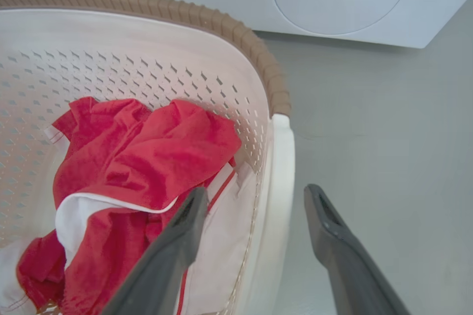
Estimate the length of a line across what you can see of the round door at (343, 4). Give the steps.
Physical size ≈ 9.3 cm
Edge pixels: (276, 4), (395, 4)
Size in pixels = 395 − 276 = 119 px
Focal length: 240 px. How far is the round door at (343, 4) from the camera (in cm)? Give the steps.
Distance = focal length × physical size ÷ size in pixels = 240 × 9.3 ÷ 119 = 18.8 cm
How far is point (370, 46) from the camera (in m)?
0.271
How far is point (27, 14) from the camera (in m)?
0.151
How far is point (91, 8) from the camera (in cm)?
14.3
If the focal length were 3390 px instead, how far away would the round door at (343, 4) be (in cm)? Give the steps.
Distance = focal length × physical size ÷ size in pixels = 3390 × 9.3 ÷ 119 = 264.9 cm
